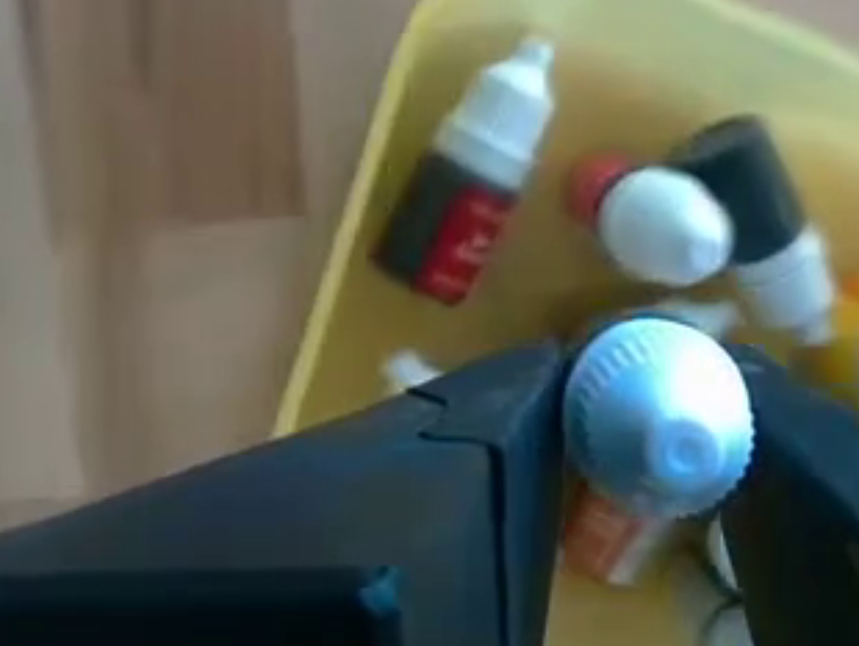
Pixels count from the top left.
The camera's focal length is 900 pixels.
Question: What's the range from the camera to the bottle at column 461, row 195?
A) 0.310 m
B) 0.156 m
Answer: B

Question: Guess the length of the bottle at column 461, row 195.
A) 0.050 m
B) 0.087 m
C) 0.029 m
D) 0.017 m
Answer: A

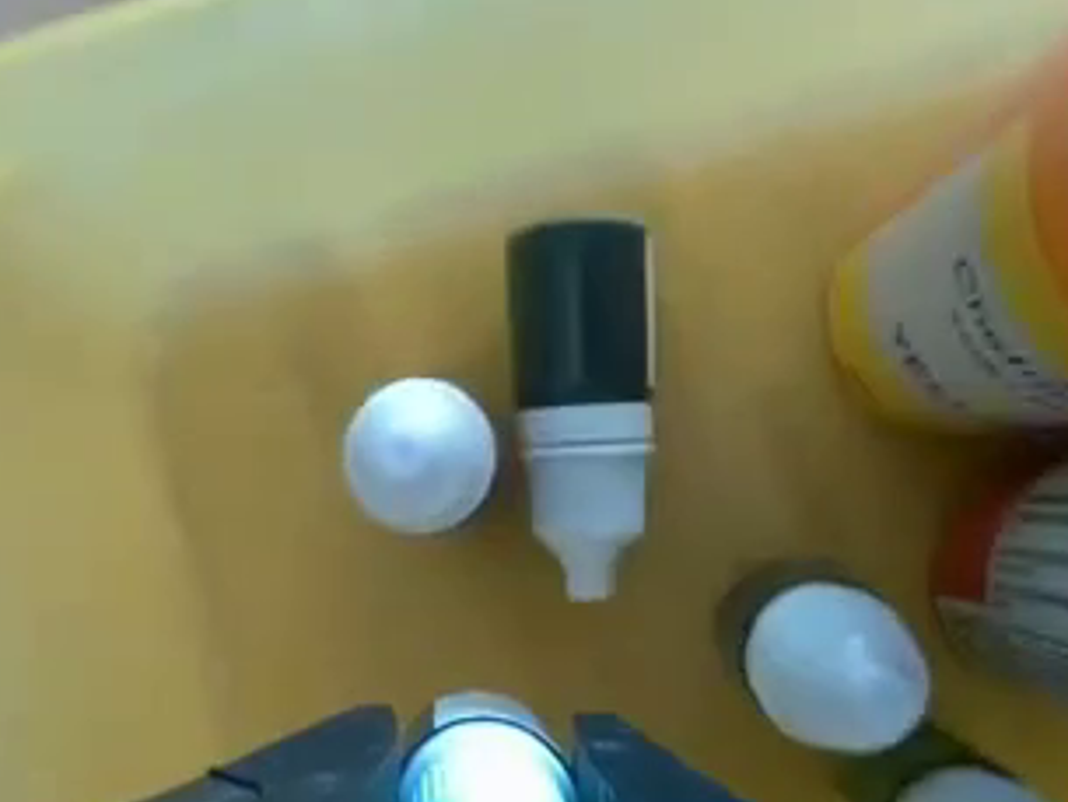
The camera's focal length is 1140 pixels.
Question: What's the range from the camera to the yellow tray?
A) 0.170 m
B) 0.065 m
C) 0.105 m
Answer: A

